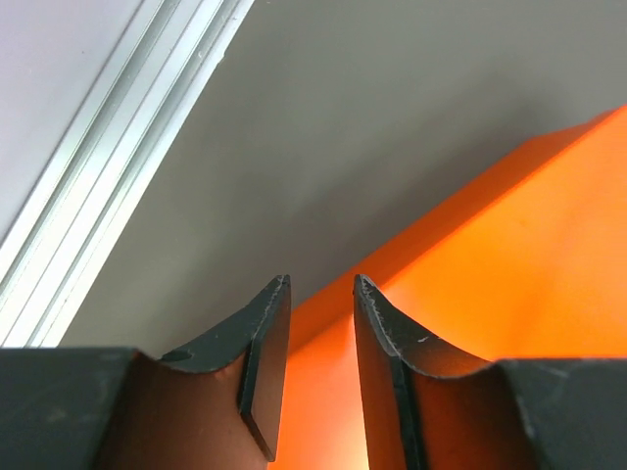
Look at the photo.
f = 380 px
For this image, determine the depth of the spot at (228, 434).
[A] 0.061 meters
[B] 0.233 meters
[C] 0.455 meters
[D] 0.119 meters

A

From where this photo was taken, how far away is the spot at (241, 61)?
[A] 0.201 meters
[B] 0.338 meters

A

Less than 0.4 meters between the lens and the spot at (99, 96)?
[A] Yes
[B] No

A

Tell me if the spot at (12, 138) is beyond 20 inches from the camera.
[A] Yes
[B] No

B

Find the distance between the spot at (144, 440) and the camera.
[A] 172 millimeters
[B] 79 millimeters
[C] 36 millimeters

C

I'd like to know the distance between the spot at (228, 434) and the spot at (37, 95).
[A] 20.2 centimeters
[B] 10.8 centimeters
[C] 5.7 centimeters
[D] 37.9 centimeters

A

